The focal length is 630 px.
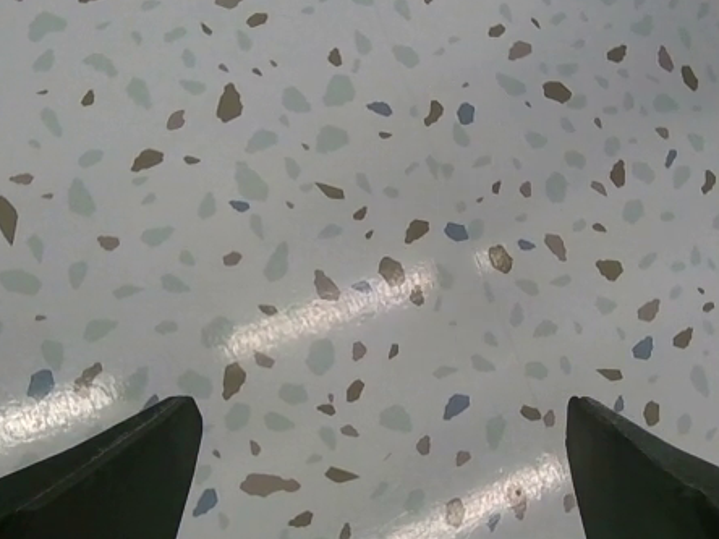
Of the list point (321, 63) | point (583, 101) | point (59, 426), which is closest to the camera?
point (59, 426)

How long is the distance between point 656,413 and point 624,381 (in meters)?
0.030

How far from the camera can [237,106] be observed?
1.274 ft

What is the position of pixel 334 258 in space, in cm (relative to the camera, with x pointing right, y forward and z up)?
(-1.4, 37.6, 0.6)

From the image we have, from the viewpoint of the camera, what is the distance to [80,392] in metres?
0.337

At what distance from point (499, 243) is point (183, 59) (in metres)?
0.220

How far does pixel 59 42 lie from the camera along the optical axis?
14.92 inches

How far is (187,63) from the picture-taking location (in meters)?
0.389

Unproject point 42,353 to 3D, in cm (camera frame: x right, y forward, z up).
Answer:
(-16.3, 33.8, -4.4)

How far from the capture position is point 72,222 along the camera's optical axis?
357 mm

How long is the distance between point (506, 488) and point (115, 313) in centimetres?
24.1

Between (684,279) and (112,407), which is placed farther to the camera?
(684,279)

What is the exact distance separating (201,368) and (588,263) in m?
0.249

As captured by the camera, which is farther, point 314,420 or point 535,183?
point 535,183

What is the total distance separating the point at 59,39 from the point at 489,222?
0.273 metres

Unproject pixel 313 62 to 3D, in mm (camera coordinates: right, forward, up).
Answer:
(-28, 404, 129)

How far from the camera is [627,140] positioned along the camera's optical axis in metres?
0.432

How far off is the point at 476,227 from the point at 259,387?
165 millimetres

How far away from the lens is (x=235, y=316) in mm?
359

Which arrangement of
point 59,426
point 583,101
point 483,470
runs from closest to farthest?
point 59,426 < point 483,470 < point 583,101

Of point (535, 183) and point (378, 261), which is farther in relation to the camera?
point (535, 183)

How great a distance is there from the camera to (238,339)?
1.168ft

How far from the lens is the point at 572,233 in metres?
0.407
